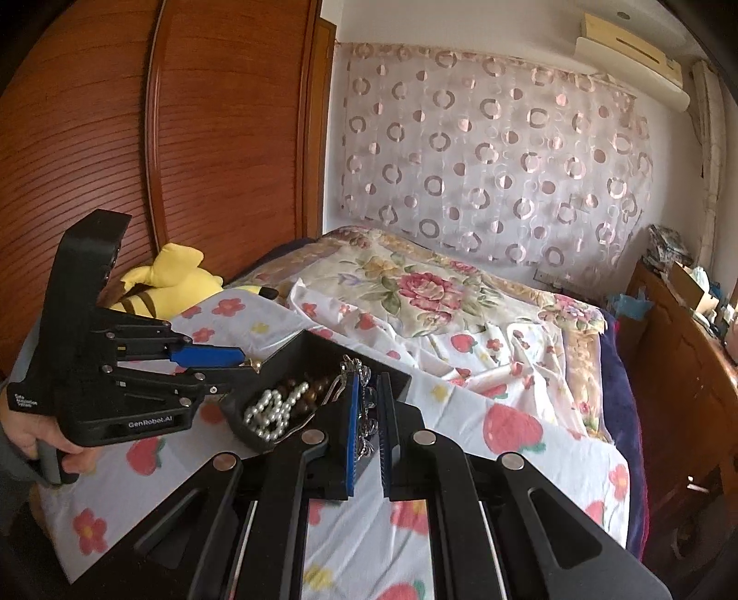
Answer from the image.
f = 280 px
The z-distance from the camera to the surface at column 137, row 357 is 15 cm.
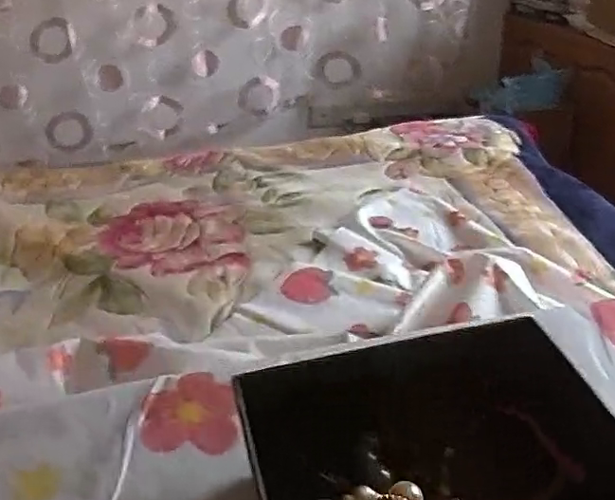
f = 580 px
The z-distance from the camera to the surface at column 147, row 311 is 80 cm.
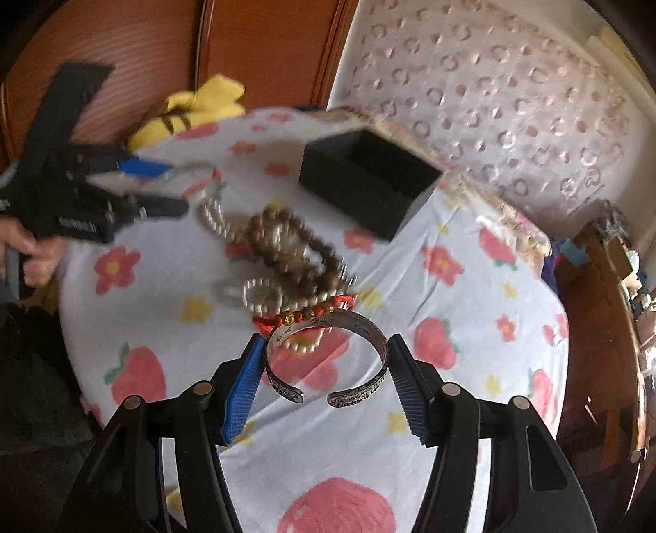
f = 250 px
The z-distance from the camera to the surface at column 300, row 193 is 27 cm.
